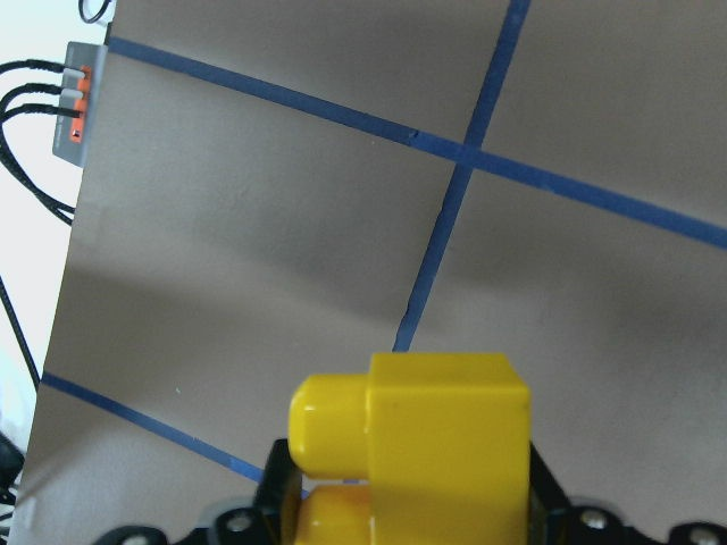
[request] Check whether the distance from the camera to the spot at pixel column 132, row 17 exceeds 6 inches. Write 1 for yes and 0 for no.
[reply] 1
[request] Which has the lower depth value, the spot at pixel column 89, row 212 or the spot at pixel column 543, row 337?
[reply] The spot at pixel column 543, row 337.
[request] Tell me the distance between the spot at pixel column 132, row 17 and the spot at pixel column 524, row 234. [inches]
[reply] 11 inches.
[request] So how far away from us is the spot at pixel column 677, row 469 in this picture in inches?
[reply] 12 inches.
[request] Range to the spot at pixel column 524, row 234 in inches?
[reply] 12 inches.
